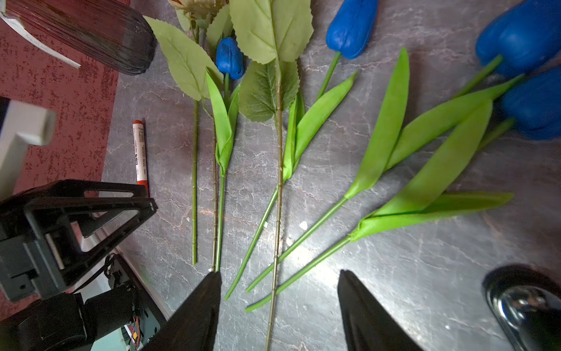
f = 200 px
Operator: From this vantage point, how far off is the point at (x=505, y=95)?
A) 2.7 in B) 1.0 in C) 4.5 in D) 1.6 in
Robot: C
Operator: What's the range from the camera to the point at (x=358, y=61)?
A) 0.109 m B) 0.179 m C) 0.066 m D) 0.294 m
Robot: B
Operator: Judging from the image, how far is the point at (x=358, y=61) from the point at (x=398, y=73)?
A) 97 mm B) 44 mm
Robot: B
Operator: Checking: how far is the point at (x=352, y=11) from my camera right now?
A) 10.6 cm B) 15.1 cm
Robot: B
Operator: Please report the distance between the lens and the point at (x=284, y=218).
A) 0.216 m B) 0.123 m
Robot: A
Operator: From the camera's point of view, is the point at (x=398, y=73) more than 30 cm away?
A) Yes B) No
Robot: B
